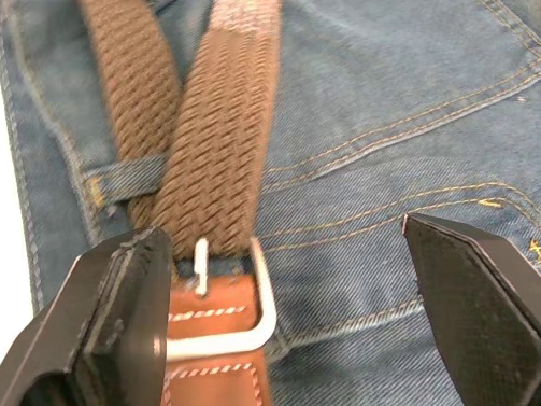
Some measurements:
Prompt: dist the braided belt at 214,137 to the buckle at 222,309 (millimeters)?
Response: ~66 millimeters

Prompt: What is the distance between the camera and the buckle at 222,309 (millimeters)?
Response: 120 millimeters.

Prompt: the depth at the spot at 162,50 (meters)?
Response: It's roughly 0.185 meters from the lens.

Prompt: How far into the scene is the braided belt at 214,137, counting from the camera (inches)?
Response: 6.2 inches or so.

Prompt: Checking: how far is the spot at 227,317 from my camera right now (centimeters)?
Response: About 12.0 centimeters from the camera.

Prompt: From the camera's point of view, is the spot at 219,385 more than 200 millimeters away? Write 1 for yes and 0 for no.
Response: 0

